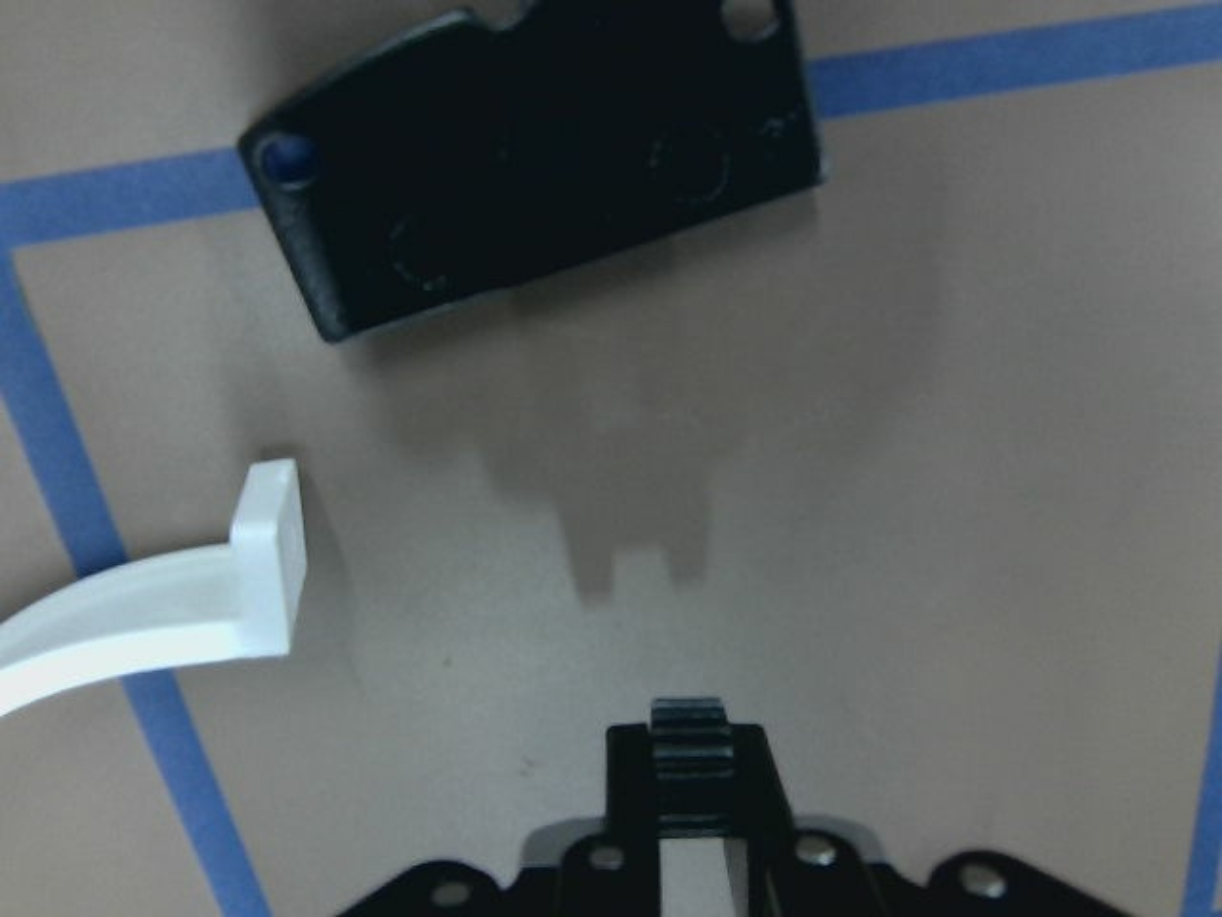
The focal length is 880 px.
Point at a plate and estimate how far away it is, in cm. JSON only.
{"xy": [552, 163], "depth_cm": 13.9}
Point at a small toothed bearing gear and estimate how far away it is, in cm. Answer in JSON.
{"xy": [692, 738], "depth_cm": 14.8}
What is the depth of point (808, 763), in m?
0.210
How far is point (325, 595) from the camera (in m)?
0.172
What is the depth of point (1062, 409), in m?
0.184
